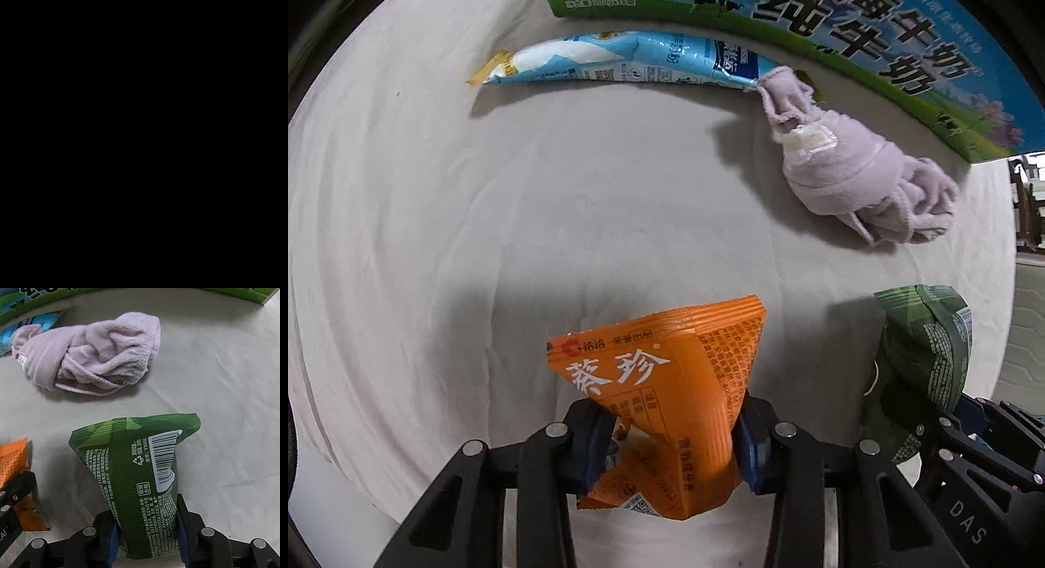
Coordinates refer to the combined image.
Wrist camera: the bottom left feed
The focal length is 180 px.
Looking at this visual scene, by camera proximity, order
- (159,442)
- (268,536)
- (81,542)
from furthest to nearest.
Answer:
(268,536) → (159,442) → (81,542)

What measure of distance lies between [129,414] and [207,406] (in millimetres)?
57

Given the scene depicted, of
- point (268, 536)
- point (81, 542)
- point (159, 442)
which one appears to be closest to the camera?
point (81, 542)

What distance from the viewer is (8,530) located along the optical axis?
8.2cm

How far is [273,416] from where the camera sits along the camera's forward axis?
0.11 m

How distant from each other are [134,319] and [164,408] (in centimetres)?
7.6

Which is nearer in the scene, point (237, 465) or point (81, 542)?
point (81, 542)

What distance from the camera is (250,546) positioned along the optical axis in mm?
53

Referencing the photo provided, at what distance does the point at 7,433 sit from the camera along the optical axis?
0.473ft

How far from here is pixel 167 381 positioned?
12.5 cm

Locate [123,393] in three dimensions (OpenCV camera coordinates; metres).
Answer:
(-0.012, -0.025, 0.130)

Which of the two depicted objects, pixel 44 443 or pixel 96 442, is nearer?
pixel 96 442

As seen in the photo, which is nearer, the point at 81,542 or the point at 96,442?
the point at 81,542

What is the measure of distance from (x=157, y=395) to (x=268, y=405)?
9.1 cm

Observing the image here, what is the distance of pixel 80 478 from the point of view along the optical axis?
135 mm

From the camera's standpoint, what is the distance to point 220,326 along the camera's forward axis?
11.8 centimetres

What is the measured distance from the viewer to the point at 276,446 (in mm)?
114

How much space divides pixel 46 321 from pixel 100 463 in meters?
0.16

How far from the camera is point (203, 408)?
0.12 metres

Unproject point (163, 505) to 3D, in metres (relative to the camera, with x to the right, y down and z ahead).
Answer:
(0.011, 0.037, 0.078)

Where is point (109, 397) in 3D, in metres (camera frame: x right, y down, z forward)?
(-0.023, -0.023, 0.131)

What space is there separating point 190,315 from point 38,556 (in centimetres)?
18.2
